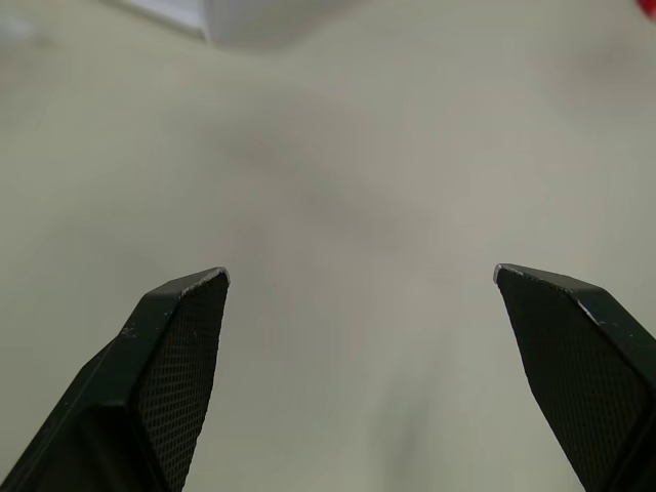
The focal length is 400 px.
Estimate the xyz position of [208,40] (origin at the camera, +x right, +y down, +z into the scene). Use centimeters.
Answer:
(-8.2, -13.7, 27.7)

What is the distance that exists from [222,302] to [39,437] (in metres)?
0.048

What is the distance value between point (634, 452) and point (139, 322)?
0.078m

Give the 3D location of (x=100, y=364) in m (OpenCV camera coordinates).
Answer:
(-0.034, 0.018, 0.059)

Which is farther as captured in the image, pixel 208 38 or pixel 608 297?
pixel 208 38

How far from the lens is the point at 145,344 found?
0.062 meters

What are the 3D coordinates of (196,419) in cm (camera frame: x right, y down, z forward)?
(-2.5, 3.4, 7.6)

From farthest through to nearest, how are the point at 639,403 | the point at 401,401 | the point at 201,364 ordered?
the point at 401,401
the point at 201,364
the point at 639,403

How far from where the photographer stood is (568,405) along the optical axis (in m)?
0.073

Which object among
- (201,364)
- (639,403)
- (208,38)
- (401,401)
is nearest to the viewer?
(639,403)

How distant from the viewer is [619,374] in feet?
0.198

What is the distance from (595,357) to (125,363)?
0.074 meters

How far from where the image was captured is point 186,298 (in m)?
0.074

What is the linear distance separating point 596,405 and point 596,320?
0.014 metres

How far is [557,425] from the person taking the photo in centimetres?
7.7

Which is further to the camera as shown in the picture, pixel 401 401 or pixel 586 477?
pixel 401 401

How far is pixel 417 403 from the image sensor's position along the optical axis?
14.3cm

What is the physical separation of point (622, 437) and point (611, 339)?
1.4cm

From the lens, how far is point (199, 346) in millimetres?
79

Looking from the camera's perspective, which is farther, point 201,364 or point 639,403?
point 201,364

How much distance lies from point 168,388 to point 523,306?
74 mm

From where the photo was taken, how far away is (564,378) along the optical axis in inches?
2.92

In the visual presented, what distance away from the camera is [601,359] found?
0.064 m
